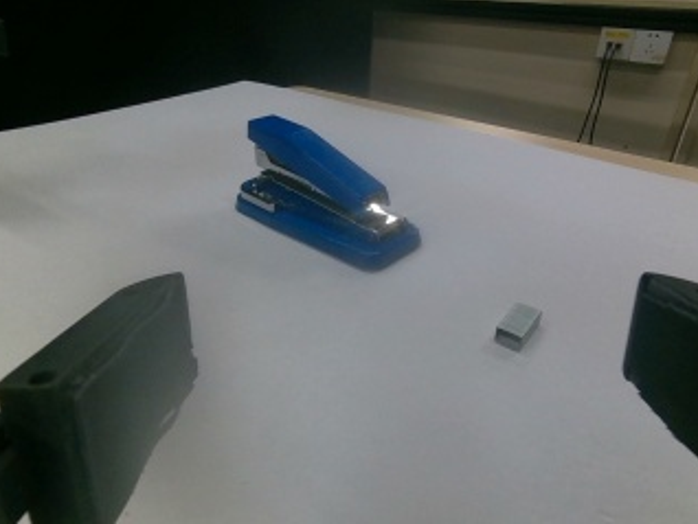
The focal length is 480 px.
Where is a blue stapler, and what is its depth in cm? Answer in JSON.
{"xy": [314, 196], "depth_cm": 30.1}
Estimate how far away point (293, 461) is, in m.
0.167
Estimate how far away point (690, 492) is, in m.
0.157
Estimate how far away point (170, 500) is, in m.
0.155
